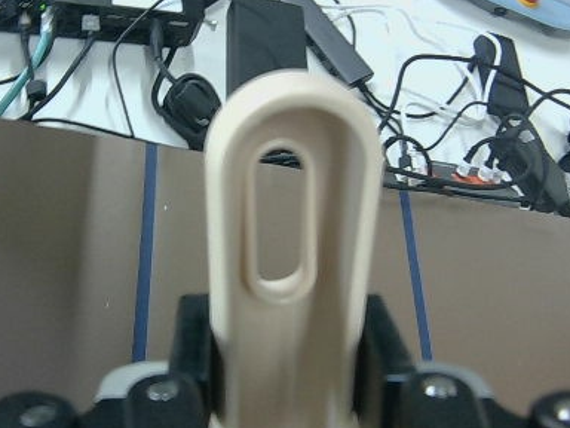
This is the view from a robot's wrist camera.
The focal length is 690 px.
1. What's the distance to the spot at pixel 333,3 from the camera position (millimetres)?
~860 millimetres.
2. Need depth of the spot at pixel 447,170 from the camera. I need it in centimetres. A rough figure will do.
~77 centimetres.
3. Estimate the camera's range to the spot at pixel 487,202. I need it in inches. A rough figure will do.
~30 inches.
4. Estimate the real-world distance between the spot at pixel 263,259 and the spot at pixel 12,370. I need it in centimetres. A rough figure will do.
~20 centimetres.
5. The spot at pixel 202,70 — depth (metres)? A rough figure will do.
~0.73 metres.
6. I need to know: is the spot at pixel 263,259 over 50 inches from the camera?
No.
